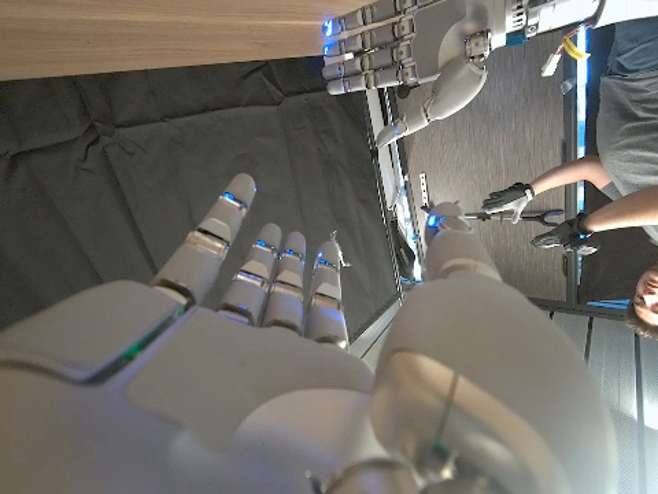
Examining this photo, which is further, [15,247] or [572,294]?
[572,294]

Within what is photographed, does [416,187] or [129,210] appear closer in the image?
[129,210]

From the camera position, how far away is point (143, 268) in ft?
2.11

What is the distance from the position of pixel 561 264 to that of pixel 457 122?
45.72 inches

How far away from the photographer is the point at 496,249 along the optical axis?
225.2 centimetres

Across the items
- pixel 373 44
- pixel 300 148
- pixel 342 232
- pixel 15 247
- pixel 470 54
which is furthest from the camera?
pixel 342 232

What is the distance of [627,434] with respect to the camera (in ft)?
4.43

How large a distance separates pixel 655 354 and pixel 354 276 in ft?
6.28

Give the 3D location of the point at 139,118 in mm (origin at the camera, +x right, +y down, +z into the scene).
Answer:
(-363, -227, 604)

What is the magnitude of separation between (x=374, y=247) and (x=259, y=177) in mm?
531

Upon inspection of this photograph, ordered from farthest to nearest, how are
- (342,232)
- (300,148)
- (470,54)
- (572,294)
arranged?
(572,294) → (342,232) → (300,148) → (470,54)

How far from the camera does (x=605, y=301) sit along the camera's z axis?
200.1 centimetres

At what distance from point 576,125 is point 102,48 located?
7.153 ft

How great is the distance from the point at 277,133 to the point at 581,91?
180.7cm

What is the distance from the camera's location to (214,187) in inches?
28.48

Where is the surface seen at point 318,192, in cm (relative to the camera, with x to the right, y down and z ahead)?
(-3.0, -15.3, 93.5)

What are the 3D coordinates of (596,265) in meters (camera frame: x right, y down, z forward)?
(1.794, 0.115, 1.965)

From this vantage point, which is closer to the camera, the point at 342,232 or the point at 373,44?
the point at 373,44

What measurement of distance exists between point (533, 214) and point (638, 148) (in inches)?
49.72

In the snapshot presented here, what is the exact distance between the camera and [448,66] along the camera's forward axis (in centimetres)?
32.0

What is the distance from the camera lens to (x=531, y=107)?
5.867 feet

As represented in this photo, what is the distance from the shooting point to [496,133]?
6.337 ft

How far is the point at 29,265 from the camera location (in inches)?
20.58
